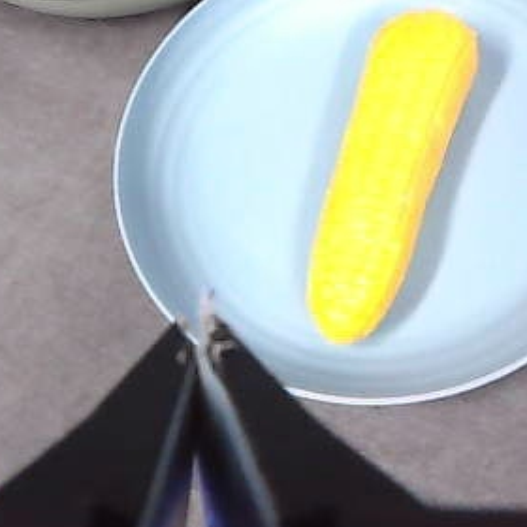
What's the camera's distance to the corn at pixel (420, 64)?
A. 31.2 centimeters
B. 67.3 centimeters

A. 31.2 centimeters

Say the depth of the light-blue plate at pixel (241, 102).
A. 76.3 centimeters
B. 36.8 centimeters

B. 36.8 centimeters

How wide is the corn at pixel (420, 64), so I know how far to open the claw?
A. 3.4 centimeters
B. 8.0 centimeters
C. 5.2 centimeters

A. 3.4 centimeters

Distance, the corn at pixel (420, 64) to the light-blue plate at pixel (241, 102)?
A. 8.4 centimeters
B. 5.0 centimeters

A. 8.4 centimeters

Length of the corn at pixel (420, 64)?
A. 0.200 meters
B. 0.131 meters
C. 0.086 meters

B. 0.131 meters

